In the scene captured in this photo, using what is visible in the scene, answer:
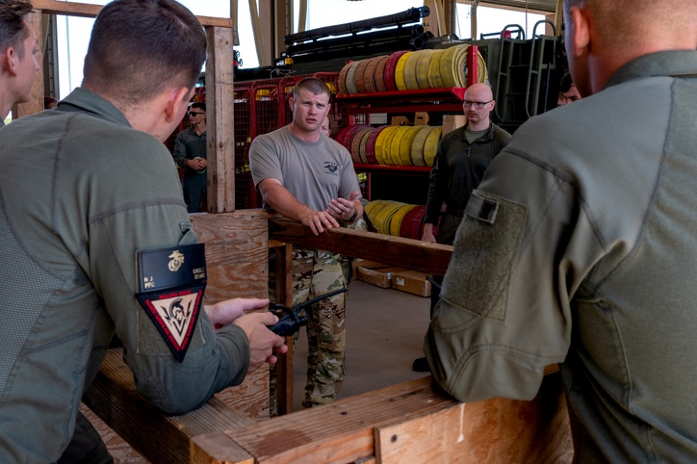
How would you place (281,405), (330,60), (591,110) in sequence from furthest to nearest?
(330,60), (281,405), (591,110)

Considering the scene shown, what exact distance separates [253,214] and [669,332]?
7.93ft

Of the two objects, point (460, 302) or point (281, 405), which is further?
point (281, 405)

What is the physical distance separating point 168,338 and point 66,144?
1.29ft

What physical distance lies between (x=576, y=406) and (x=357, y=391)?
387 cm

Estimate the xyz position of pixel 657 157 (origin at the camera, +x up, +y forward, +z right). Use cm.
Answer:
(10, 92, 41)

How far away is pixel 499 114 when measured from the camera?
7301 mm

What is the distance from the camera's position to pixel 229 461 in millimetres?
910

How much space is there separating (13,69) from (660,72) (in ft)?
6.39

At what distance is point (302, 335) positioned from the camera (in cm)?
568

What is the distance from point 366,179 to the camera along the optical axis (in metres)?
8.58

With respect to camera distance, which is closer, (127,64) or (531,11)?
(127,64)

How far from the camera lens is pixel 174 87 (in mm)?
1443

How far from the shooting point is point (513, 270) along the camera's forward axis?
980mm

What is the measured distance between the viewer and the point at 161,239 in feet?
3.94

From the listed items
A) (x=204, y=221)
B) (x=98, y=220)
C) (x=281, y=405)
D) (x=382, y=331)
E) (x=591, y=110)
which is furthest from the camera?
(x=382, y=331)

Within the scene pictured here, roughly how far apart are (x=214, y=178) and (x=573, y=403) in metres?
2.21

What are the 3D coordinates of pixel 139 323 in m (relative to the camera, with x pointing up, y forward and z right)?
(-0.16, 1.20, -0.37)

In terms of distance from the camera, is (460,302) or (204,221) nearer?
(460,302)

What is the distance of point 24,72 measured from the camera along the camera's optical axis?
2225mm

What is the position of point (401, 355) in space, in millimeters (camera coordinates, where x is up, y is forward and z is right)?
(-1002, 5602, 433)

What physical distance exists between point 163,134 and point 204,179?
22.0 feet

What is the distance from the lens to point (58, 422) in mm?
1276
